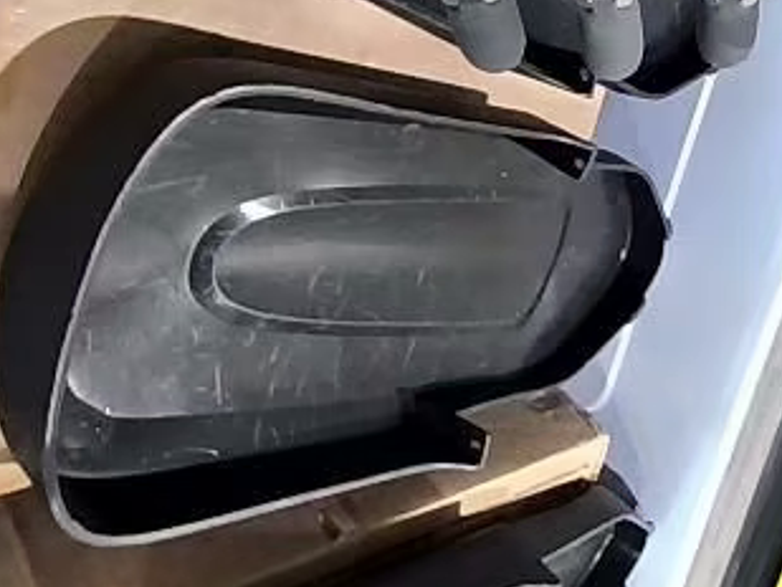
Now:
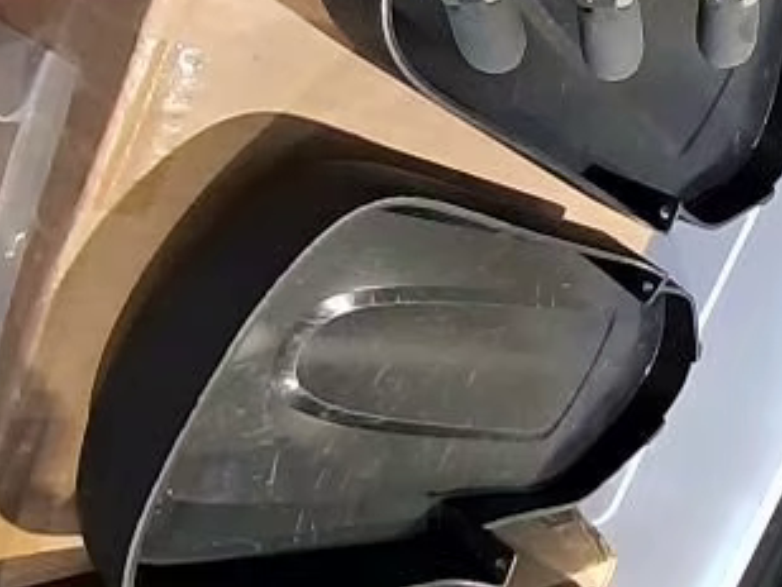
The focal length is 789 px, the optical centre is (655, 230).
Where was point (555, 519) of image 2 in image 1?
[541, 404]
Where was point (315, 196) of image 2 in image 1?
[178, 73]
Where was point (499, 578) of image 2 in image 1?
[476, 458]
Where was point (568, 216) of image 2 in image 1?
[491, 101]
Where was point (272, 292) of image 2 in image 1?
[138, 172]
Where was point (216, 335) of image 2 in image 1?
[90, 223]
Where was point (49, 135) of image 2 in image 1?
out of view
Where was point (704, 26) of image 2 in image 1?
on the gripper
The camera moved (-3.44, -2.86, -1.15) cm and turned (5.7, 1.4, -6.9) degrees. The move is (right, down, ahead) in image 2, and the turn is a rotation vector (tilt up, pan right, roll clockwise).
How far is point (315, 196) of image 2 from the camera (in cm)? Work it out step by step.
Match in image 1: (178, 73)
Lens distortion: small
Corrected for the turn = (178, 73) rotated by (-5.7, -1.4, 6.9) degrees = (178, 95)
Disparity in x = 178 - 315 = -137 px
Pixels from centre = 178 - 655 = -477 px
Depth = (focal length · move right - pixels from centre · move ahead) / disparity = (789 · (-3.44) - (-477) · (-1.15)) / (-137) = (-2714.16 - 548.55) / (-137) = -3262.71 / (-137) = 23.8 cm
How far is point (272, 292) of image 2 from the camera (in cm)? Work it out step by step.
Match in image 1: (138, 172)
Lens distortion: small
Corrected for the turn = (138, 172) rotated by (-5.7, -1.4, 6.9) degrees = (120, 187)
Disparity in x = 120 - 272 = -152 px
Pixels from centre = 120 - 655 = -535 px
Depth = (focal length · move right - pixels from centre · move ahead) / disparity = (789 · (-3.44) - (-535) · (-1.15)) / (-152) = (-2714.16 - 615.25) / (-152) = -3329.41 / (-152) = 21.9 cm
